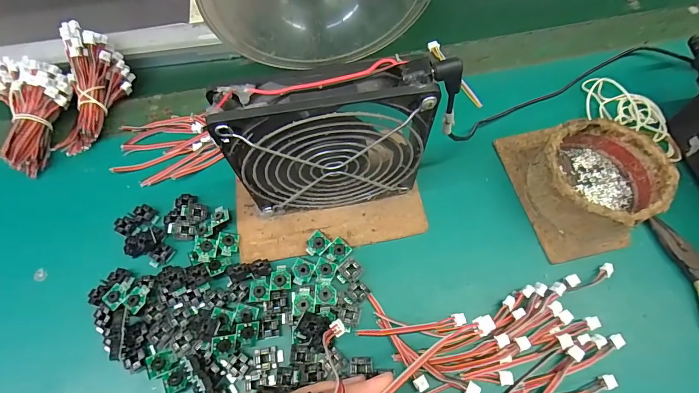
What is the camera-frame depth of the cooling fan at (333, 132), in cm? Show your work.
Opposite edges: (207, 131), (459, 87)
True span parallel to the image plane ≈ 16.4 cm
Apparent span = √((459 − 207)² + (131 − 87)²) = 256 px
Focal length ≈ 360 px
Depth = focal length × true span / apparent span = 360 × 16.4 / 256 = 23.1 cm
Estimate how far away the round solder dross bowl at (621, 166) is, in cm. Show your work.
Opposite edges: (547, 143), (673, 199)
True span parallel to the image plane ≈ 10.2 cm
Apparent span = √((673 − 547)² + (199 − 143)²) = 138 px
Depth = focal length × true span / apparent span = 360 × 10.2 / 138 = 26.6 cm
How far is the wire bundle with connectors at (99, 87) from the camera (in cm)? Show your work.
Opposite edges: (75, 19), (68, 155)
True span parallel to the image plane ≈ 12.3 cm
Apparent span = √((75 − 68)² + (155 − 19)²) = 136 px
Depth = focal length × true span / apparent span = 360 × 12.3 / 136 = 32.6 cm
